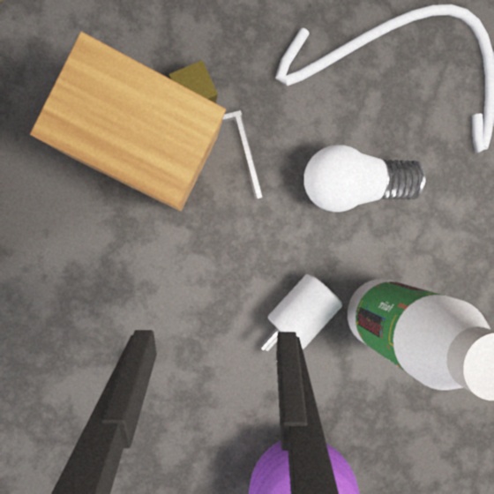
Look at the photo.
Question: fingertips to the block at (129, 122), forward component along the gripper's pointing direction only (mm)?
Answer: 79 mm

Question: What is the up/down distance the TCP must travel in the tool frame to align with the block at (129, 122) (mm)?
Answer: Up: 65 mm

Question: With 400 mm more along my pointing direction, would I still be short of the cube at (196, 80)? Yes or no?
Answer: No

